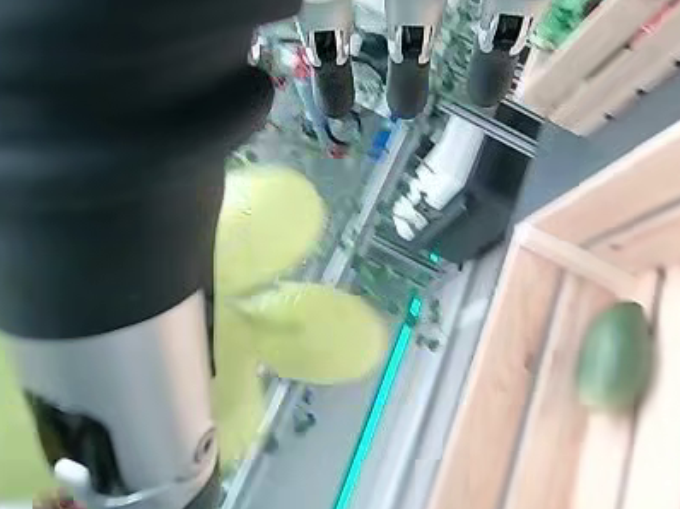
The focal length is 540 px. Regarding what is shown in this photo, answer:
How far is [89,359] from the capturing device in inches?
2.65

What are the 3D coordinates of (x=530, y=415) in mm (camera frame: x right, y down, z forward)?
(177, 149, 507)

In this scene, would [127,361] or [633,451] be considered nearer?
[127,361]

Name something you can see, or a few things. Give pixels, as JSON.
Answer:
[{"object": "green fruit", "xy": [612, 356]}]

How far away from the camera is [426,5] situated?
0.162 meters

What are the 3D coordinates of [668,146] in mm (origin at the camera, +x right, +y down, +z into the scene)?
(241, -80, 397)

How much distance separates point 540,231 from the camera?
1.855 feet

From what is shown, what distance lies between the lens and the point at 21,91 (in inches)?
1.91

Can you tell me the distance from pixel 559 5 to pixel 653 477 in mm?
700

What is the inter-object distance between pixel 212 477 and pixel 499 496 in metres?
0.459

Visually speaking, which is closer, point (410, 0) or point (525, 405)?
point (410, 0)

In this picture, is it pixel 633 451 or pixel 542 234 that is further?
pixel 542 234

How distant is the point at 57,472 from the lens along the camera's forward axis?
3.00 inches

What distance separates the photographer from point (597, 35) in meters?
0.743

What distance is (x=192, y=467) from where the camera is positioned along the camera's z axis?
0.266 feet

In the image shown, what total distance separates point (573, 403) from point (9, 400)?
514 mm

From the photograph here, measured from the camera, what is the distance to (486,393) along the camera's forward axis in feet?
1.672

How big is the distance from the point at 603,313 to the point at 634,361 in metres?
0.054
